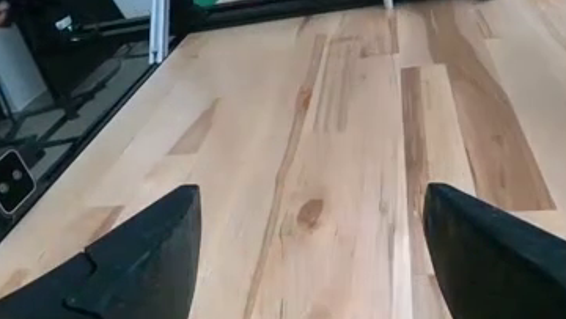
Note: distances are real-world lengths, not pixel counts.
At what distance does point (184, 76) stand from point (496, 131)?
14.88 inches

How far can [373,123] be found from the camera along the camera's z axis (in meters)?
0.44

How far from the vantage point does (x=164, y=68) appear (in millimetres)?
669

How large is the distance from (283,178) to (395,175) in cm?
8.5

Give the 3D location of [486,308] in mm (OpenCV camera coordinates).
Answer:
(33, 24, 86)

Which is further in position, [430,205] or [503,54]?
[503,54]

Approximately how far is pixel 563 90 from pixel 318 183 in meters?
0.22

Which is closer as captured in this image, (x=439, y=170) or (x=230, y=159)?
(x=439, y=170)

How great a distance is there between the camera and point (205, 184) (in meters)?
0.42

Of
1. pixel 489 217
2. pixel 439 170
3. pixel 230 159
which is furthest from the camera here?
pixel 230 159

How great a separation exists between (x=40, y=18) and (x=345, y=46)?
0.52 metres

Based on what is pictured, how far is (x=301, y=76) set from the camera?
559 millimetres

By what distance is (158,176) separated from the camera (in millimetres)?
445

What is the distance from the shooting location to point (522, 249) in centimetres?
7.8

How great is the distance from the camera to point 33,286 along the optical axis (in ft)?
0.22

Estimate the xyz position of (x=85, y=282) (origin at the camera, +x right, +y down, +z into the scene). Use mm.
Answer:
(-26, 16, 67)

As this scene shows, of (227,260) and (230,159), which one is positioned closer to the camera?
(227,260)

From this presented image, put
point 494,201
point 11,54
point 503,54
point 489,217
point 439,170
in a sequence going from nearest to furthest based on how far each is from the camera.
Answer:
point 489,217, point 494,201, point 439,170, point 503,54, point 11,54

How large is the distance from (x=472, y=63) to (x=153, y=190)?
1.067ft

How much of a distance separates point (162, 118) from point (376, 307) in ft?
1.10

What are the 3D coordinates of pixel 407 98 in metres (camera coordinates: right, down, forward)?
(0.114, -0.057, 0.470)

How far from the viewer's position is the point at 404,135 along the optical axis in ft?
1.37

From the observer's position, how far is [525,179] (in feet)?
1.13
